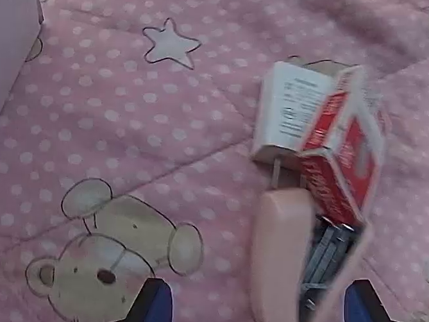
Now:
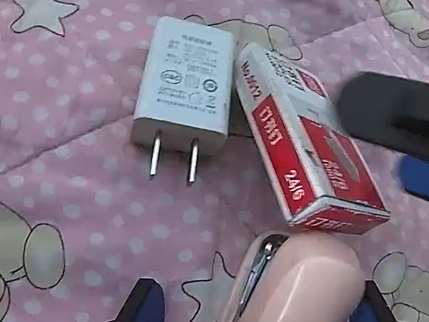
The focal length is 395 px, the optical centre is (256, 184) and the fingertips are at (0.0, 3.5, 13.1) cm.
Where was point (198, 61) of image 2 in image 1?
[308, 101]
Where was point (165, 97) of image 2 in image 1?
[286, 130]
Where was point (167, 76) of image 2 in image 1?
[286, 113]
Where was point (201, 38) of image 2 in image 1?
[308, 81]
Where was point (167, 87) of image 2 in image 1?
[286, 121]
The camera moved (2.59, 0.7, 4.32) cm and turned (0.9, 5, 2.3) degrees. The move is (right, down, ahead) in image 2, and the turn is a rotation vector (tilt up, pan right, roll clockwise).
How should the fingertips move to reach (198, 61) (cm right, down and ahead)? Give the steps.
Same point in image 1: (308, 101)
Lens distortion: small
Corrected for the turn = (308, 101) rotated by (-0.9, -5, -2.3) degrees = (270, 107)
Parallax in x = 270 - 198 = 72 px
Pixels from centre = 270 - 256 = 14 px
Depth = (focal length * move right - pixels from centre * move ahead) / parallax = (395 * 2.59 - 14 * 4.32) / 72 = (1023.05 - 60.48) / 72 = 962.57 / 72 = 13.4 cm
Right of the camera ~ -2.1 cm
Down from the camera ~ -4.3 cm
Offset = (right, down, depth) - fingertips = (-2.1, -4.3, 13.4) - (0.0, 3.5, 13.1) = (-2.1, -7.8, 0.3) cm
Would closing now pinch that exact spot? no
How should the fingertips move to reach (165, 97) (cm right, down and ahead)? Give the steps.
Same point in image 1: (286, 130)
Lens distortion: small
Corrected for the turn = (286, 130) rotated by (-0.9, -5, -2.3) degrees = (249, 136)
Parallax in x = 249 - 165 = 84 px
Pixels from centre = 249 - 256 = -7 px
Depth = (focal length * move right - pixels from centre * move ahead) / parallax = (395 * 2.59 - (-7) * 4.32) / 84 = (1023.05 - (-30.24)) / 84 = 1053.29 / 84 = 12.5 cm
Right of the camera ~ -3.0 cm
Down from the camera ~ -2.9 cm
Offset = (right, down, depth) - fingertips = (-3.0, -2.9, 12.5) - (0.0, 3.5, 13.1) = (-3.0, -6.4, -0.6) cm
Would closing now pinch that exact spot? no
